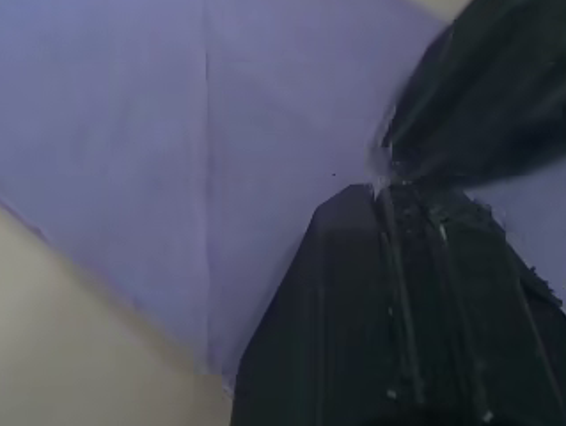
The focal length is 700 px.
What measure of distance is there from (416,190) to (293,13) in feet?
0.155

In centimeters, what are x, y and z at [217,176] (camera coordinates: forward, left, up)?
(10.2, 0.9, 0.5)

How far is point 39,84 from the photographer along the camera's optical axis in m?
0.111

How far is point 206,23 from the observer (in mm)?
116

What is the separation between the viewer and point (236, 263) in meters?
0.096

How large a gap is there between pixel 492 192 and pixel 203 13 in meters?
0.056

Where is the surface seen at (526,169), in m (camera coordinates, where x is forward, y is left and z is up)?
(0.098, -0.035, 0.006)

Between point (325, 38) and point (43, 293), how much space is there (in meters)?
0.059

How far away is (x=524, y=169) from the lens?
0.097 meters

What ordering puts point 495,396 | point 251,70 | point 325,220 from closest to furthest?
point 495,396 < point 325,220 < point 251,70

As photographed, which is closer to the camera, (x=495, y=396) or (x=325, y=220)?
(x=495, y=396)

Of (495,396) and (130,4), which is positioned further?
(130,4)

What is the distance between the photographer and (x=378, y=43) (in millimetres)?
115

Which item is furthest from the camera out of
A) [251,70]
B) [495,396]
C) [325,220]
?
[251,70]

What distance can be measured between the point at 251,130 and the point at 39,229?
0.033 metres

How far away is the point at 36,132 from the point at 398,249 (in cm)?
6.3

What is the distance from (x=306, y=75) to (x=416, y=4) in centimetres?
2.6

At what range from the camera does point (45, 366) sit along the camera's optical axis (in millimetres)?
94

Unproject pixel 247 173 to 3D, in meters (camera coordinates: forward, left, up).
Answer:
(0.102, 0.005, 0.006)

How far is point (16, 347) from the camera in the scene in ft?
0.313

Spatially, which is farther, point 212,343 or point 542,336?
point 212,343

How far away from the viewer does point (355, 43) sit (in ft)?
0.377

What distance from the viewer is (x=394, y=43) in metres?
0.115
